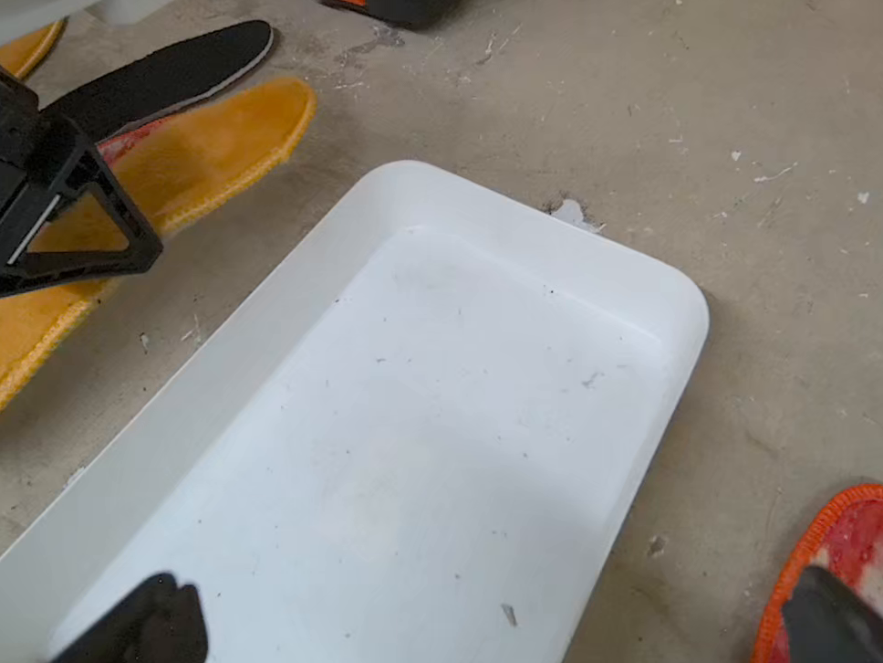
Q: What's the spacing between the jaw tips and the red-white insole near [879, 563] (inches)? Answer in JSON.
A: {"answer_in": 8}
